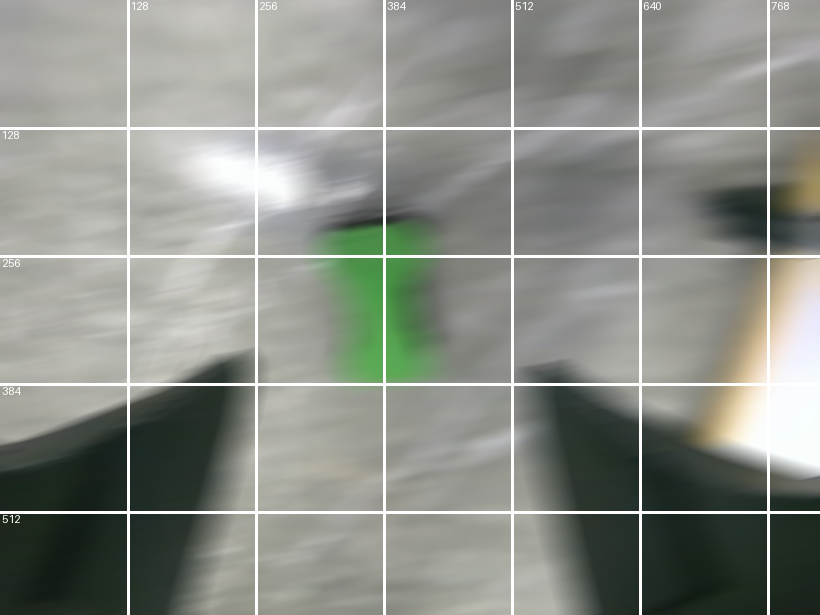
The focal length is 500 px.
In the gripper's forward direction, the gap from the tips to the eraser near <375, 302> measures 0.05 m.
